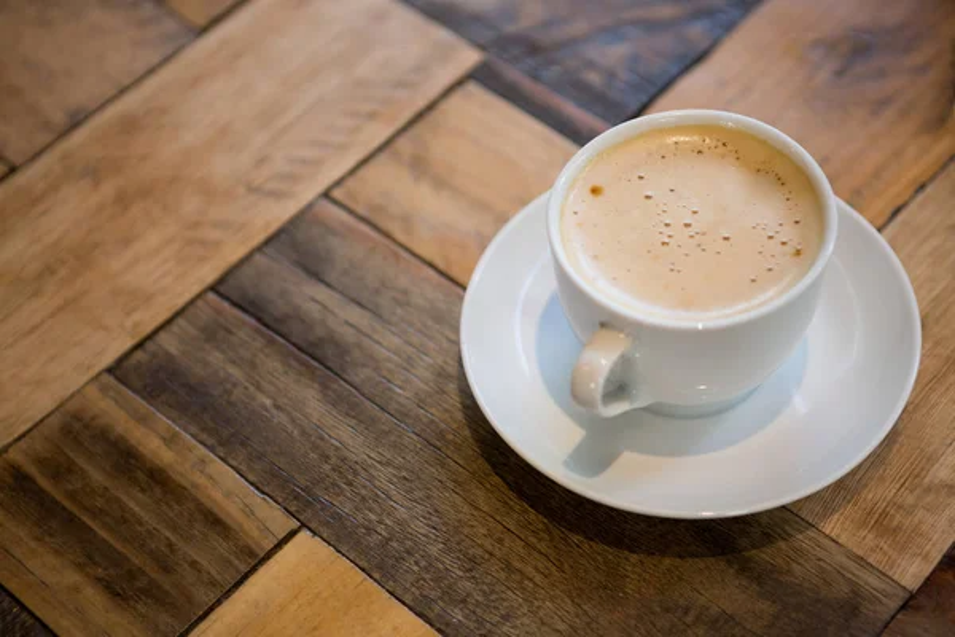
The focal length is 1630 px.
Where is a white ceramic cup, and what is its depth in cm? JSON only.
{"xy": [682, 343], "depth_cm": 49.5}
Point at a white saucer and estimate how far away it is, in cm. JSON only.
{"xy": [713, 446], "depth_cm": 52.9}
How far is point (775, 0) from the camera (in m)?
0.66
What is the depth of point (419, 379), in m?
0.58
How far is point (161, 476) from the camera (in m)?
0.56
